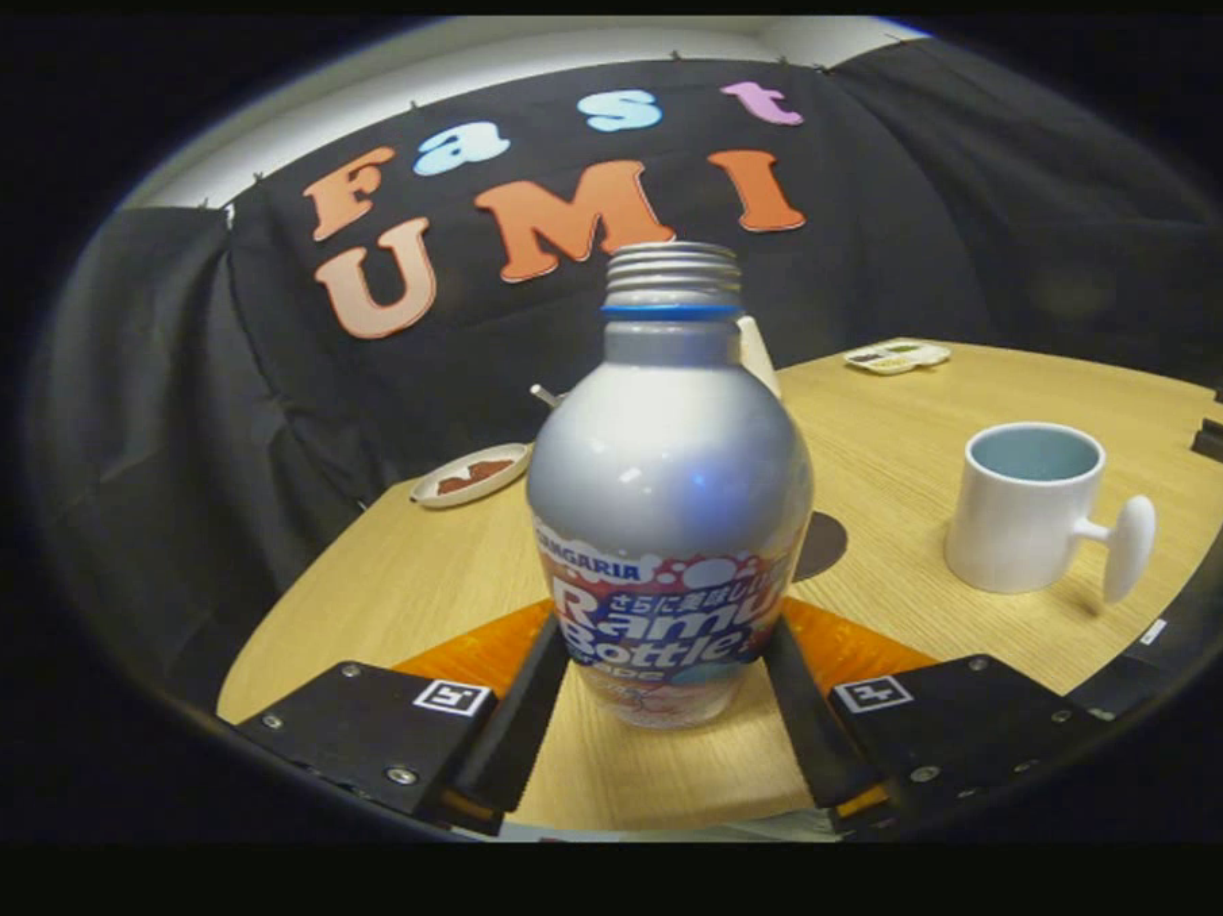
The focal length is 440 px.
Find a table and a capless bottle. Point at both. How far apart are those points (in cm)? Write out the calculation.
Table: pixel (923, 415), depth ≈ 33.8 cm
Capless bottle: pixel (666, 510), depth ≈ 8.1 cm
Difference across the image ≈ 24.4 cm
Depth difference = 33.8 − 8.1 = 25.7 cm
Straight-line distance = √(difference across the image² + depth difference²) = √(24.4² + 25.7²) = 35.4 cm
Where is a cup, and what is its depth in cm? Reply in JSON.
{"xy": [1026, 504], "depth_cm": 12.6}
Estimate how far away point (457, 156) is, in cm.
55.0
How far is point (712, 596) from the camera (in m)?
0.089
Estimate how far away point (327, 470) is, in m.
0.732
